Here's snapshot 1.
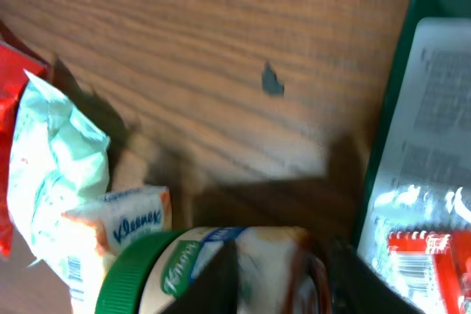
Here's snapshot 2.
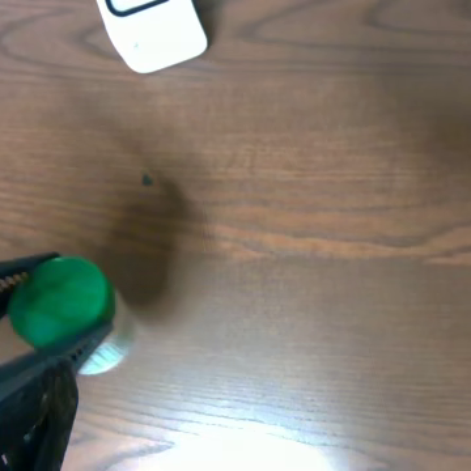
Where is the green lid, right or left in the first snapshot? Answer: Left
